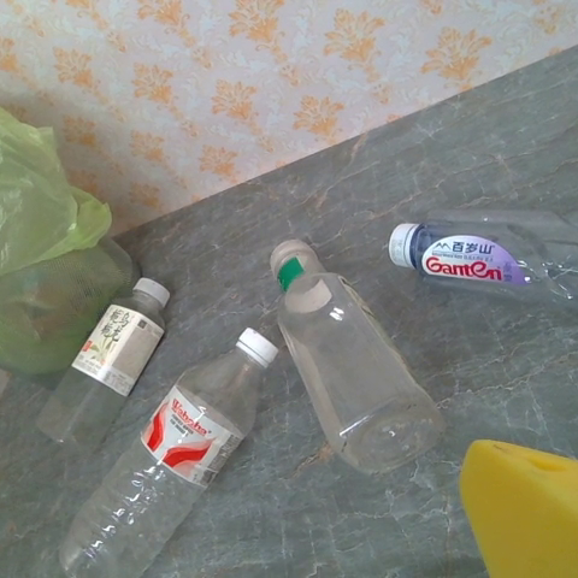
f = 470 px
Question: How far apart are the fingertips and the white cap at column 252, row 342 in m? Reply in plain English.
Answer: Close to 0.276 metres.

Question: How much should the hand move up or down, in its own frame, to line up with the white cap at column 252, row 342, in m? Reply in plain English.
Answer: Move 0.129 metres down.

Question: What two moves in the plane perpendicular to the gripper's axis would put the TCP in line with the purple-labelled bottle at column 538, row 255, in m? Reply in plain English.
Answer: Go 0.175 metres right and 0.027 metres down.

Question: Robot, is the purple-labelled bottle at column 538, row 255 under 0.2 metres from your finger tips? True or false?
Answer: False

